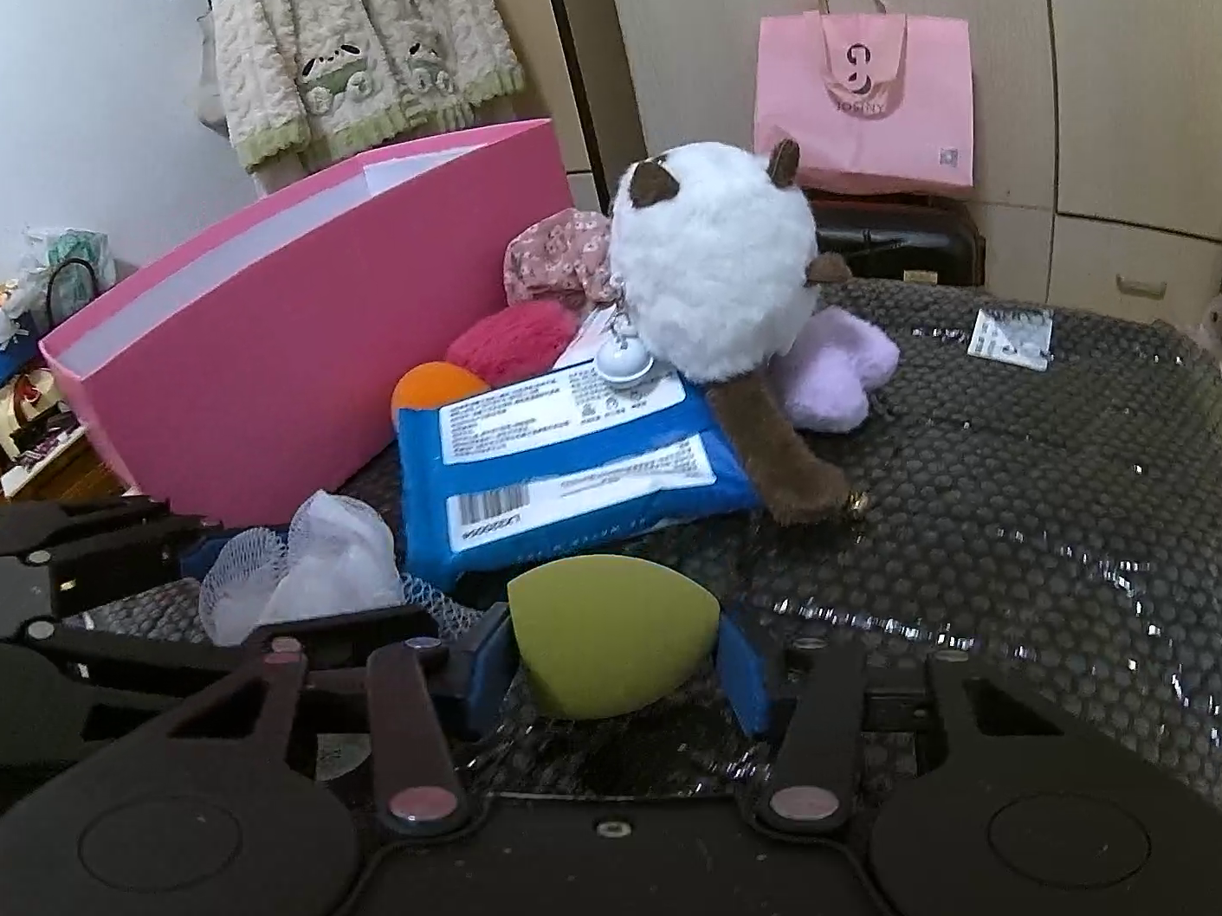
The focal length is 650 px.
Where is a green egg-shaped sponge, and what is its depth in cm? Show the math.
Pixel: (610, 648)
Edge pixels: (519, 651), (719, 613)
Span in pixels = sqrt((719 - 519)^2 + (651 - 613)^2) = 204 px
Physical span: about 4.3 cm
Depth = focal length * physical span / span in pixels = 650 * 4.3 / 204 = 13.7 cm
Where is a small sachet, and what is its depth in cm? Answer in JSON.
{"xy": [1012, 336], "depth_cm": 26.0}
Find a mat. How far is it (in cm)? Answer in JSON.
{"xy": [1056, 522], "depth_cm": 17.4}
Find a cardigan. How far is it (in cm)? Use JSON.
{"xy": [354, 3], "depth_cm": 79.3}
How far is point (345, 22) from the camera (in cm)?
79.5
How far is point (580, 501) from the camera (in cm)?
20.8
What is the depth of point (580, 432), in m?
0.228
